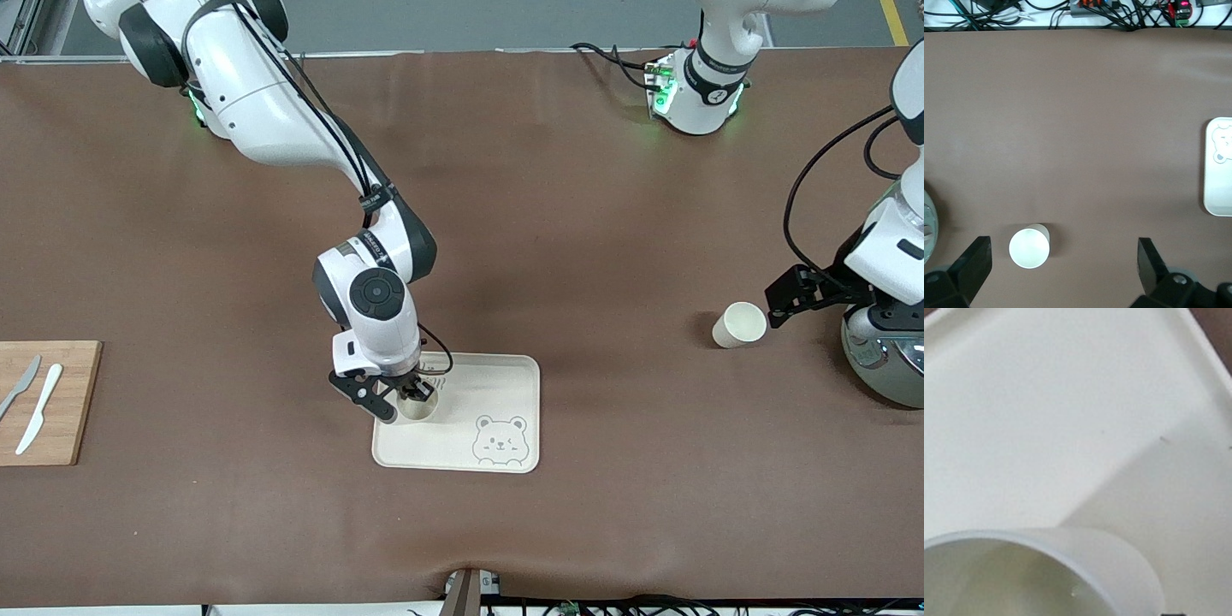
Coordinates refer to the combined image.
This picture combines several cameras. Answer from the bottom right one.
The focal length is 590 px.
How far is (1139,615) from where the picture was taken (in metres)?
0.153

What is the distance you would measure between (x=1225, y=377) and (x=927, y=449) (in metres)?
0.110

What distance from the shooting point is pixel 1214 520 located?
19.9cm

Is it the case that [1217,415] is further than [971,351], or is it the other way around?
[971,351]

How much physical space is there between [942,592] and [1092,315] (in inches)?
4.02

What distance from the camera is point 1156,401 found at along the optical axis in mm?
203

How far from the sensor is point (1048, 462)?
21.4cm

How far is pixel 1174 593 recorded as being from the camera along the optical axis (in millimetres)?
203

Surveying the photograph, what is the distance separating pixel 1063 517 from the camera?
8.40 inches

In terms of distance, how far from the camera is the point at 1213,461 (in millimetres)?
198

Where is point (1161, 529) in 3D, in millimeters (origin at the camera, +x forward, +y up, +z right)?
(204, -23, 29)

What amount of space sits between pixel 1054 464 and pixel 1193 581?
0.063 m

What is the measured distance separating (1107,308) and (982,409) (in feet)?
0.188

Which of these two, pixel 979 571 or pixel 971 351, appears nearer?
pixel 979 571

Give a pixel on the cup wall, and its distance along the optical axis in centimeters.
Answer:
(976, 597), 19.9 centimeters

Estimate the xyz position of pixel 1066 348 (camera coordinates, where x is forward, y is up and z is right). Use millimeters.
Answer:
(211, 40, -4)

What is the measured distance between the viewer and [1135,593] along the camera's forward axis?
0.537ft
